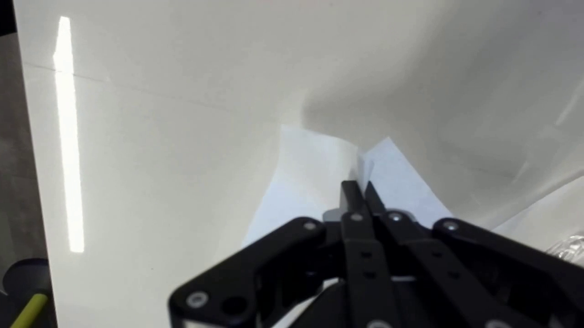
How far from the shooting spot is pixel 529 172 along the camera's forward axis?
0.250 m

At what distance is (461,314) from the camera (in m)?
0.074

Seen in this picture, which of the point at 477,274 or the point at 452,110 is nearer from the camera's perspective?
the point at 477,274

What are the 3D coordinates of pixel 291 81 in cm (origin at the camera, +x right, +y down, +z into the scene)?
(-0.1, -5.1, 20.5)

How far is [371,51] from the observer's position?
7.78 inches

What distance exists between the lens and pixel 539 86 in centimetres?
21.3

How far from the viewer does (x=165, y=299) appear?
307 millimetres

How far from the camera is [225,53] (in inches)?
7.64

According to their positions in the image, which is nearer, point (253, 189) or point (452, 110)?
point (452, 110)

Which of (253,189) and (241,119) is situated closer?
(241,119)

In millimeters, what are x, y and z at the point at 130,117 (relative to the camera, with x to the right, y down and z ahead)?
(-103, -30, 211)

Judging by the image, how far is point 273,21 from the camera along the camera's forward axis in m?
0.186

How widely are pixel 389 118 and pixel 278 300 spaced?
15.1 centimetres

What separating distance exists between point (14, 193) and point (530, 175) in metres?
1.462

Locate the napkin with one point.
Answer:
[404,179]

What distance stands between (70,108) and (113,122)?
0.025m

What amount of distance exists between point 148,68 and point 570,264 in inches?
8.30

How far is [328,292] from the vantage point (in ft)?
0.299
